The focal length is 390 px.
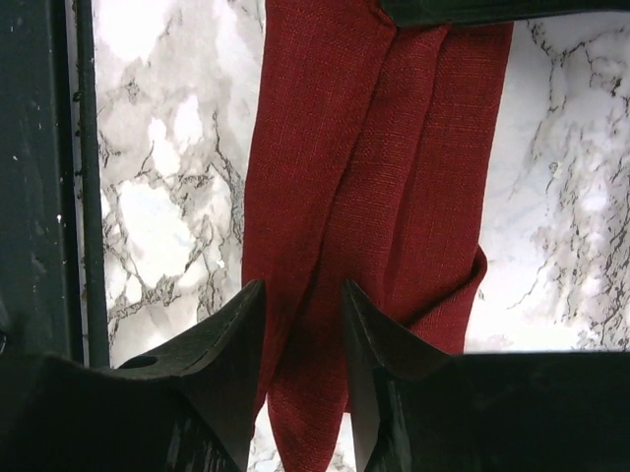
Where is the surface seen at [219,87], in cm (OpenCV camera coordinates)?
(-4.5, -6.9, 17.6)

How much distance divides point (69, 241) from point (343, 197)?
0.160 meters

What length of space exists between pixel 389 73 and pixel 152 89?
0.363 ft

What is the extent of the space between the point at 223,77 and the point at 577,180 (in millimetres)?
163

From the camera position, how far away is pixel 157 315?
218mm

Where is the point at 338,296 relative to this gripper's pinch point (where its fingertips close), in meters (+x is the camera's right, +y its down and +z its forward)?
(0.014, 0.005, 0.011)

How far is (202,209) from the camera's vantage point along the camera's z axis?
0.640 ft

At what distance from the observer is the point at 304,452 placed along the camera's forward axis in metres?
0.157

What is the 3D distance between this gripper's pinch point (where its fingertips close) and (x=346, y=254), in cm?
2.4

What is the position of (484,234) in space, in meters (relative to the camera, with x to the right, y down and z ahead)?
(0.078, -0.002, 0.179)

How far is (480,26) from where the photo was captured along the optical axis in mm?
146

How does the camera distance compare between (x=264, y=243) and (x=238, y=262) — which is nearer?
(x=264, y=243)

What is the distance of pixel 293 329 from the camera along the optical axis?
6.60 inches

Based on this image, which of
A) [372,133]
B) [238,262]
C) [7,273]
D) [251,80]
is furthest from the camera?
[7,273]

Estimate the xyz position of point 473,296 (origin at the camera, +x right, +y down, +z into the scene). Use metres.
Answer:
(0.071, 0.027, 0.175)

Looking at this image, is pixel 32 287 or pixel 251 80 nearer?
pixel 251 80

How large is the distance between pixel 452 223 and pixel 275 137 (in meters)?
0.084

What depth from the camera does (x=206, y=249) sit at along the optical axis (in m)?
0.201

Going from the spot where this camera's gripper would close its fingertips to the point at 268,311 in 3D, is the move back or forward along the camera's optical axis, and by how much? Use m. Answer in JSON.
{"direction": "forward", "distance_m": 0.019}

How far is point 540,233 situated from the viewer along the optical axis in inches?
6.92

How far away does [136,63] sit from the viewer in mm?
178

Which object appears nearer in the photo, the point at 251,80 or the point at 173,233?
the point at 251,80

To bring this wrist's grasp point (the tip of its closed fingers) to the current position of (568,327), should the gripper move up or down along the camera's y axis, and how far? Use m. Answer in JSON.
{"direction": "down", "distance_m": 0.024}

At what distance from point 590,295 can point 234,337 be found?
0.173m

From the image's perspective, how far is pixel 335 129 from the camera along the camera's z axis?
6.04 inches

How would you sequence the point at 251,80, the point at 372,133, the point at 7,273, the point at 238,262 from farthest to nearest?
the point at 7,273 > the point at 238,262 > the point at 251,80 > the point at 372,133

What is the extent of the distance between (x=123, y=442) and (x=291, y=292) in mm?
117
